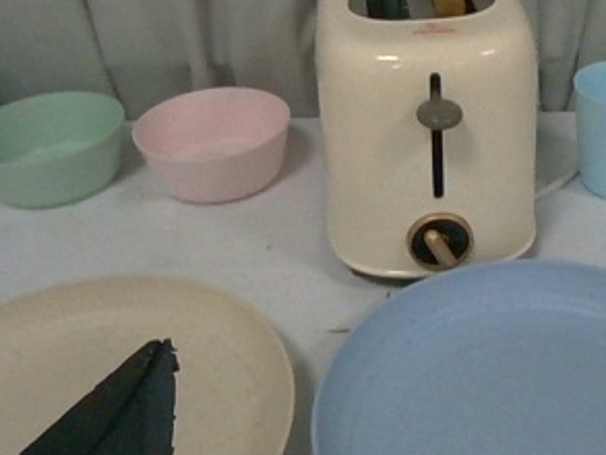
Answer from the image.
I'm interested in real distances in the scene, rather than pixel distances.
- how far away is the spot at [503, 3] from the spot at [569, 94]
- about 23.7cm
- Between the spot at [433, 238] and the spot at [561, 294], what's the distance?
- about 8.4cm
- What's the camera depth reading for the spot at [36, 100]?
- about 70.6cm
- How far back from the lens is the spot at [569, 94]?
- about 68.2cm
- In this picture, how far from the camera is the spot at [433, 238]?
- about 48.3cm
